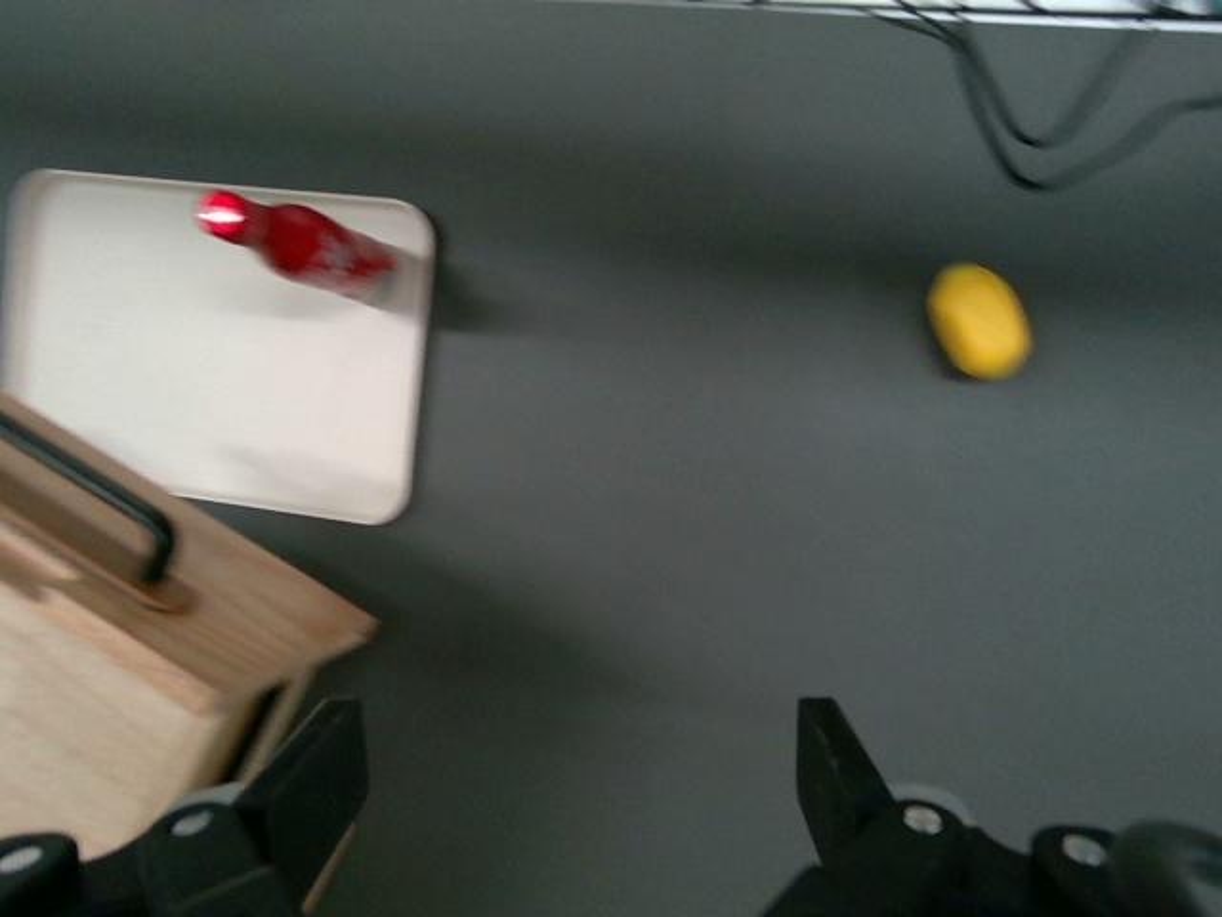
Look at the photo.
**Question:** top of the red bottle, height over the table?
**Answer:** 18.1 cm

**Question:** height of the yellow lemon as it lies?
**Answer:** 4.2 cm

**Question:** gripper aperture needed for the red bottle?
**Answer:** 4.8 cm

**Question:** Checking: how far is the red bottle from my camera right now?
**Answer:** 48.6 cm

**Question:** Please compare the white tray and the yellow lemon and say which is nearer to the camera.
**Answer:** the yellow lemon

